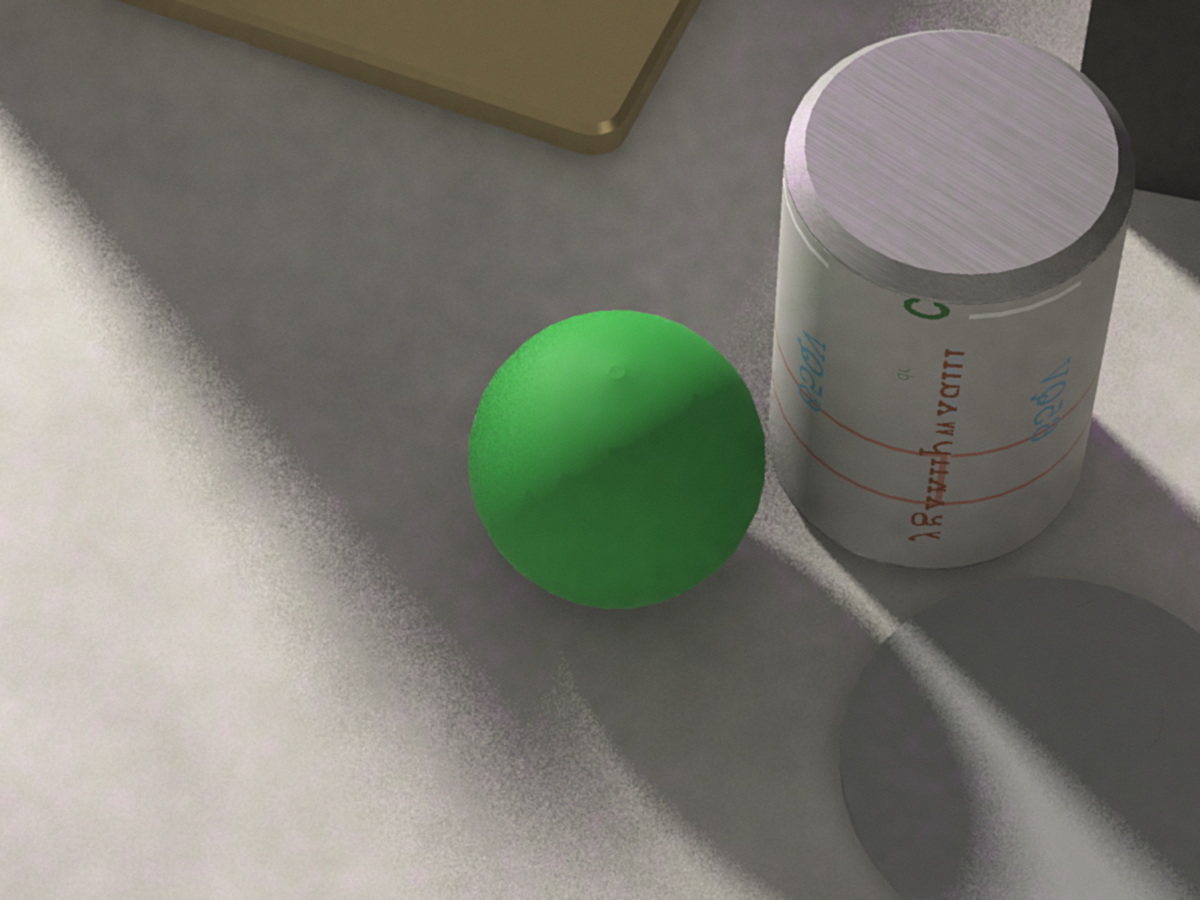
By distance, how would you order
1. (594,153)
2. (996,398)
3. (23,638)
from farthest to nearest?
(594,153)
(23,638)
(996,398)

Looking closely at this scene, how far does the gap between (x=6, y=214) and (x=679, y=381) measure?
0.661 feet

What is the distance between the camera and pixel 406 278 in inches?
34.17

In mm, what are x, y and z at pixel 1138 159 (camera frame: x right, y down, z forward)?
(132, -71, 873)

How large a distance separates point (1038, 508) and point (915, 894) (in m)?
0.097

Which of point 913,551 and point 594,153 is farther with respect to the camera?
point 594,153

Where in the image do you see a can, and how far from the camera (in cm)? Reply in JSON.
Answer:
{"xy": [944, 294], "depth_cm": 73.0}

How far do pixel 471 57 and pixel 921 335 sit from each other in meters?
0.195

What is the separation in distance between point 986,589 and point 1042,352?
0.079m

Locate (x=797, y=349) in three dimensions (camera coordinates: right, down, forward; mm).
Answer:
(43, -22, 778)

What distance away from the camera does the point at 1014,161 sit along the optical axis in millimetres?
746

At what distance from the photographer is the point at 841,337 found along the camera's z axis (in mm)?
756

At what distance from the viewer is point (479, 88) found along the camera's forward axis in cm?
88.7

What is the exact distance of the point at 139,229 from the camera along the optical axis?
0.877 metres

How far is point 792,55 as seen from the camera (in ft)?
2.979

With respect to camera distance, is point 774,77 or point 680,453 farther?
point 774,77

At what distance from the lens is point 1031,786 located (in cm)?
78.2

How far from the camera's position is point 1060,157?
74.7 centimetres
